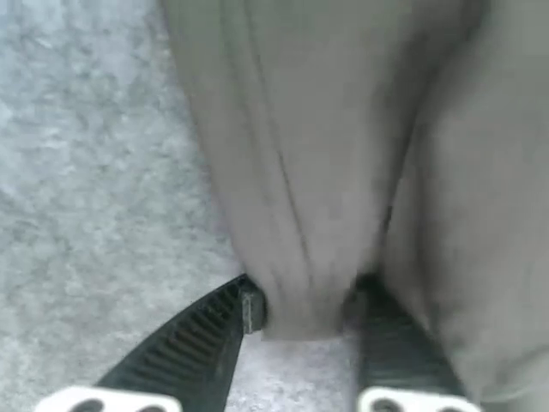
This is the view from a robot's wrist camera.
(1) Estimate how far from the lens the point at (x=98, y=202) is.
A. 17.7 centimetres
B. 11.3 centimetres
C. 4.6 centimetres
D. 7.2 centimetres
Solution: B
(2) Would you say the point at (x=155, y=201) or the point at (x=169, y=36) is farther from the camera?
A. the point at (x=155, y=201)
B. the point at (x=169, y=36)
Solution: A
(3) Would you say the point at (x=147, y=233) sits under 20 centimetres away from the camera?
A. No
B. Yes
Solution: B
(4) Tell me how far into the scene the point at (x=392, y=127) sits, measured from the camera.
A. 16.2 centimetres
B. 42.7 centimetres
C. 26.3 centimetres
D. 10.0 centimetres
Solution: D
